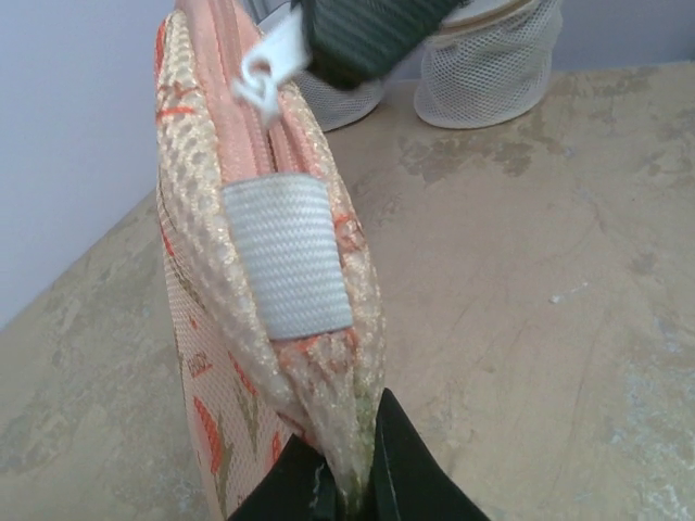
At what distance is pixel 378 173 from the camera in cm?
49.7

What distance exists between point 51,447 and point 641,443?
43.3cm

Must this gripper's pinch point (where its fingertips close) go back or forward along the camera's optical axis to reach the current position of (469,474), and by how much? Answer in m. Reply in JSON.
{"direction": "forward", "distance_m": 0.156}

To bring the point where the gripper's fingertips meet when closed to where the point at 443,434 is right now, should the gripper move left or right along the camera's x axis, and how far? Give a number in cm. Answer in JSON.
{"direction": "right", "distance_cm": 6.0}

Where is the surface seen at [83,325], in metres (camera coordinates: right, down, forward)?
(-0.287, 0.068, 0.453)

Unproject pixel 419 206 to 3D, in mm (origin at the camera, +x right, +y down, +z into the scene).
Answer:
(72, -56, 435)

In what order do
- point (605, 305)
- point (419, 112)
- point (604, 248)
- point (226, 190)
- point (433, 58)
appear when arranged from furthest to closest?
point (419, 112), point (433, 58), point (604, 248), point (605, 305), point (226, 190)

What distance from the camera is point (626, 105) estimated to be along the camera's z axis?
1.499 ft

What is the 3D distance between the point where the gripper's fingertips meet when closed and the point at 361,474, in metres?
0.029

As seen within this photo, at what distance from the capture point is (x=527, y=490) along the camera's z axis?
238mm

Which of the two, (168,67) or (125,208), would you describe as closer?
(168,67)

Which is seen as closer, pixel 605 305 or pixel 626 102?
pixel 605 305

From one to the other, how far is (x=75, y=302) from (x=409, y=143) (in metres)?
0.437

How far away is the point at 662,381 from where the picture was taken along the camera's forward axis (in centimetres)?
25.7

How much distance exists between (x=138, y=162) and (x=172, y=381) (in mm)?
379

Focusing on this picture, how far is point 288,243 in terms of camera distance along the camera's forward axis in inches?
2.65

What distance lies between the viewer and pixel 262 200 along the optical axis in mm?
67

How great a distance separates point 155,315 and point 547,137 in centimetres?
45.4

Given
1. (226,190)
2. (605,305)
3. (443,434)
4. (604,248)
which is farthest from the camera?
(604,248)

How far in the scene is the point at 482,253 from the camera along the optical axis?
1.208 feet

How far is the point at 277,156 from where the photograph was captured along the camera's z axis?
0.073 m

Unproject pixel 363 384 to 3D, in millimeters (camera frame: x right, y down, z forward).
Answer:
(2, 20, 70)

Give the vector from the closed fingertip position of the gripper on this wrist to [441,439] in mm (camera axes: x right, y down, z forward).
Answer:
(58, 80, 175)

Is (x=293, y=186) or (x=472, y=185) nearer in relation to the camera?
(x=293, y=186)

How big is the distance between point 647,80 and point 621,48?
0.115m

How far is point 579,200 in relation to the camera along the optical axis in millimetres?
380

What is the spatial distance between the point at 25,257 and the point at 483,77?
57.2 centimetres
